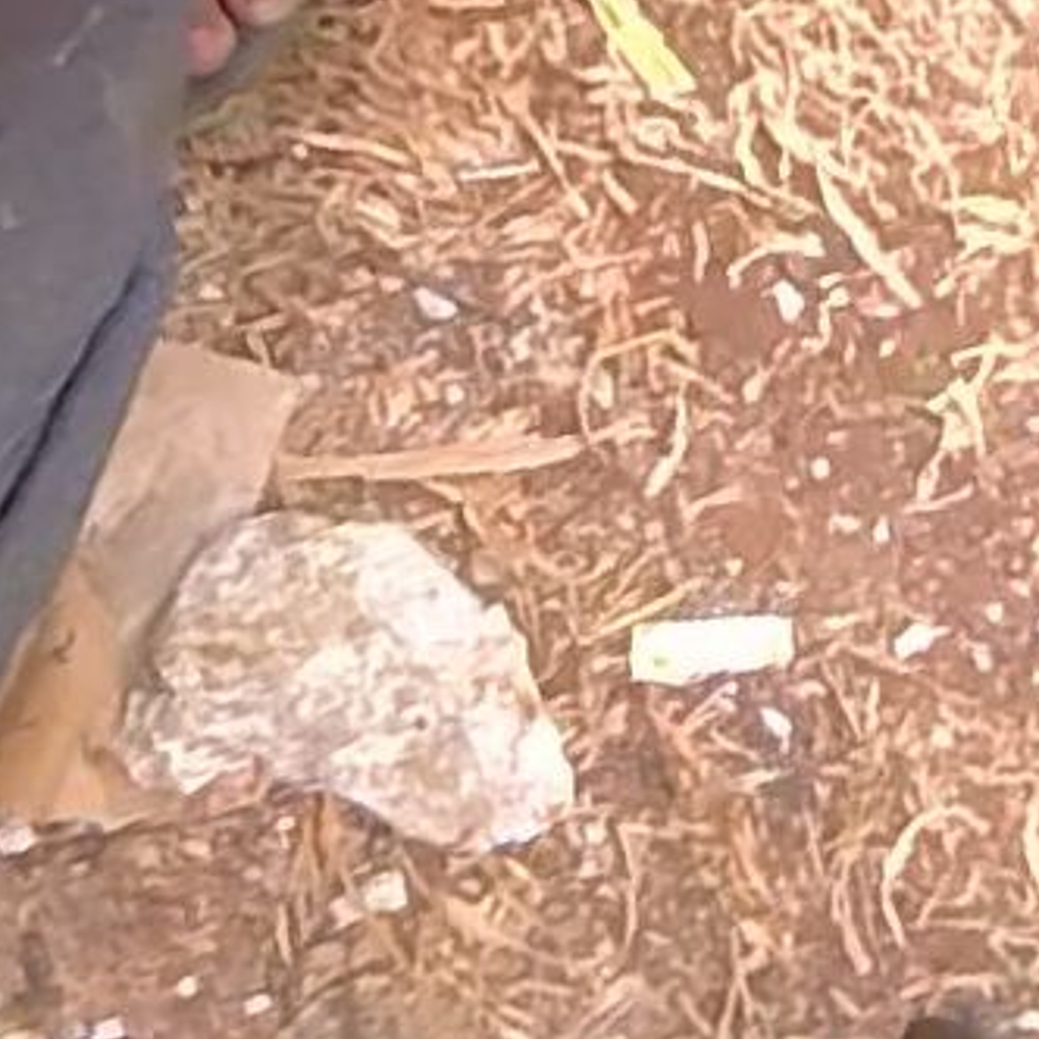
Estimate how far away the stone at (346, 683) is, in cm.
47.8
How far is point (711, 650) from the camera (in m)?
0.508
